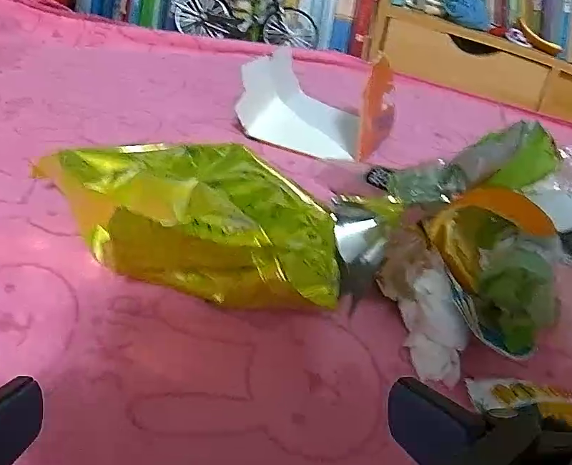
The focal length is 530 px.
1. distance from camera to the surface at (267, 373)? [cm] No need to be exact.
22 centimeters.
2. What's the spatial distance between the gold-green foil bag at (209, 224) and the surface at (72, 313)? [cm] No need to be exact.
8 centimeters.
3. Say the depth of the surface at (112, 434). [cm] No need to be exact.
18 centimeters.
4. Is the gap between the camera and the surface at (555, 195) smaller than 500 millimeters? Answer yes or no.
Yes.
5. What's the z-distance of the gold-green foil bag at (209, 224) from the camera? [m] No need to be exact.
0.20 meters.
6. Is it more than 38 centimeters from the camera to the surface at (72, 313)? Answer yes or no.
No.
